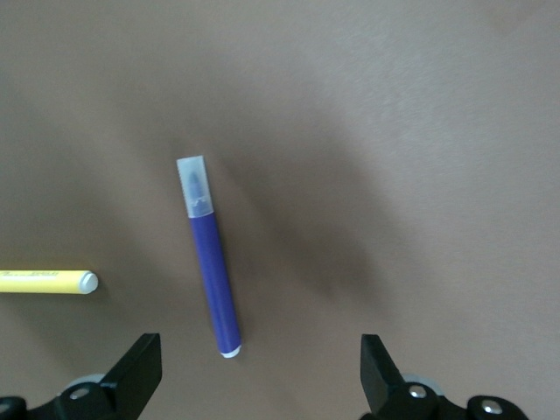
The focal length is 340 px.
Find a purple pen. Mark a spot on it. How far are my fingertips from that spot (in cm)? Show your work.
Where the fingertips would meet: pixel (261, 342), depth ≈ 16.4 cm
Purple pen: pixel (191, 168), depth ≈ 19.9 cm
Ahead = object depth - fingertip depth = 19.9 - 16.4 = 3.5 cm
Right of the fingertips ≈ -4.3 cm
Down from the fingertips ≈ -8.9 cm
Total distance = √(ahead² + right² + down²) = √(3.5² + (-4.3)² + (-8.9)²) = 10.5 cm
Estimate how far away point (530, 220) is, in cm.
18.5
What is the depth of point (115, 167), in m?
0.213
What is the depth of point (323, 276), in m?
0.210
